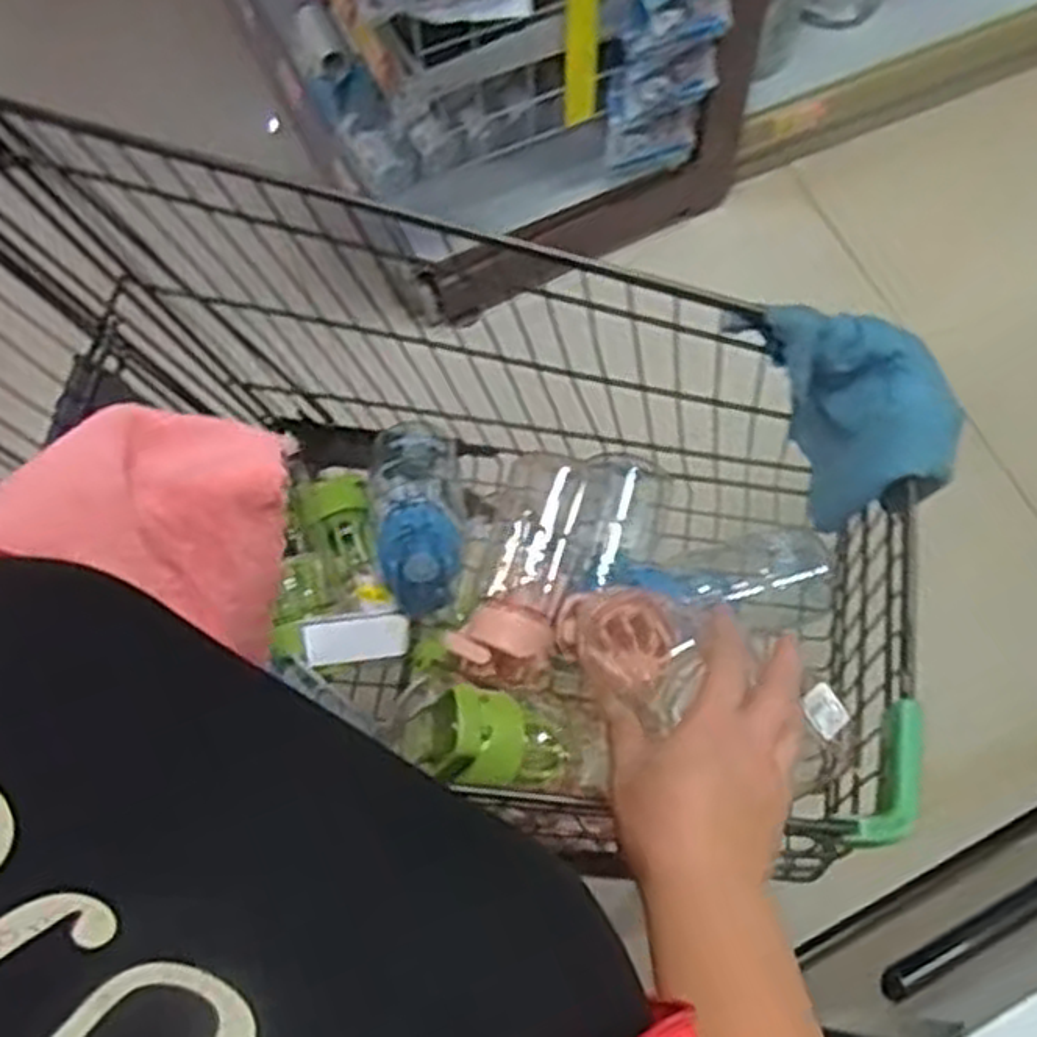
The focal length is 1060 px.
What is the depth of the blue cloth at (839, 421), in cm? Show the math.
Opposite edges: (737, 312), (840, 531)
Actual size ≈ 16.9 cm
Apparent size = sqrt((840 - 737)^2 + (531 - 312)^2) = 242 px
Distance = focal length * actual size / apparent size = 1060 * 16.9 / 242 = 74.0 cm
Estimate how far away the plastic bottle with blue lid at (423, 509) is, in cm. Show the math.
Opposite edges: (411, 421), (427, 620)
Actual size ≈ 17.4 cm
Apparent size = sqrt((427 - 411)^2 + (620 - 421)^2) = 200 px
Distance = focal length * actual size / apparent size = 1060 * 17.4 / 200 = 92.2 cm
